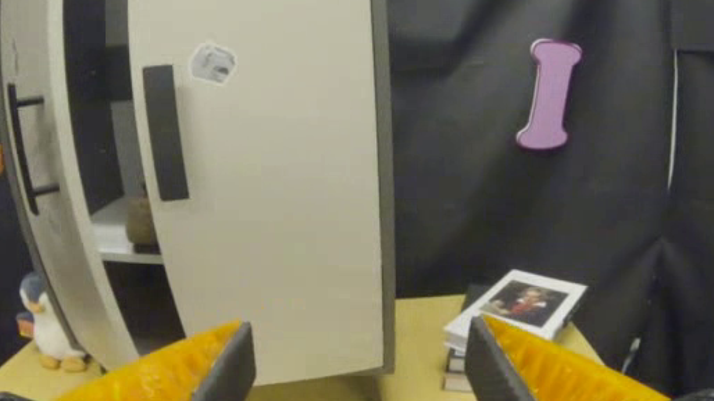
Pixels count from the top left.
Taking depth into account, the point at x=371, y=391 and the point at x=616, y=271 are 33 inches apart.
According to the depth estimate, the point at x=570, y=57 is 37 inches from the camera.
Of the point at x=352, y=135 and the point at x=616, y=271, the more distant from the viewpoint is the point at x=616, y=271.
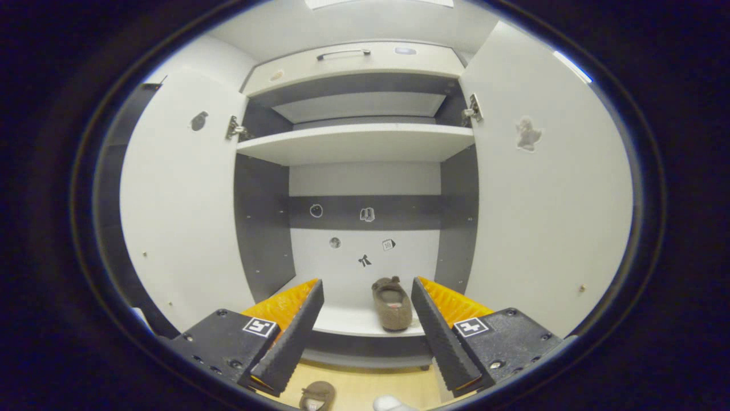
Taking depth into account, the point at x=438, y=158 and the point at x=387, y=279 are 16 inches apart.
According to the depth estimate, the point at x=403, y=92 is 13 inches from the camera.
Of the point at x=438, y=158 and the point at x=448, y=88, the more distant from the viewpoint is the point at x=438, y=158.
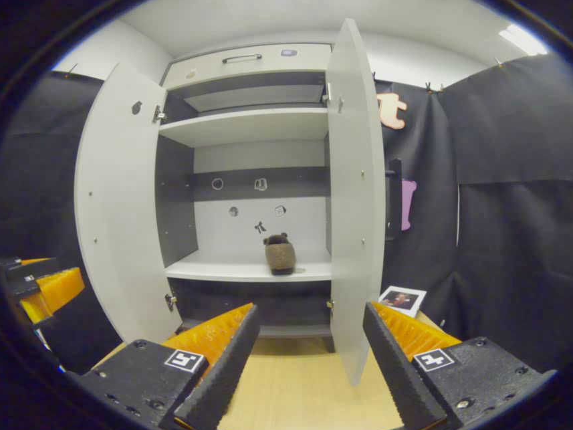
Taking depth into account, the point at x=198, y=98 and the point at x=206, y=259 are 24 inches apart.
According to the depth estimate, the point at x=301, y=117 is 20 inches from the camera.
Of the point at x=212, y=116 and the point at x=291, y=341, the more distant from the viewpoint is the point at x=291, y=341.
